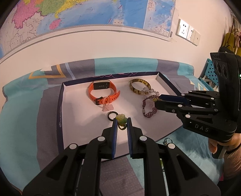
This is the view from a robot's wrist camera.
From this vantage point, how far off is the tray located at (60, 108)? Give it in mm. Answer: around 150 mm
Along the viewing direction, how far away is the spot at (132, 51)? Give it in mm. Answer: around 300 mm
what depth is the spot at (81, 100) at
Give it in mm. Answer: around 199 mm
camera to the spot at (123, 20) distance pls
Give it in mm. Answer: around 210 mm
From where this photo was taken, how far away is the spot at (167, 107)? Give it in mm. Answer: around 137 mm
From this vantage point, how far off is the spot at (189, 63)? Give it in mm. Answer: around 457 mm
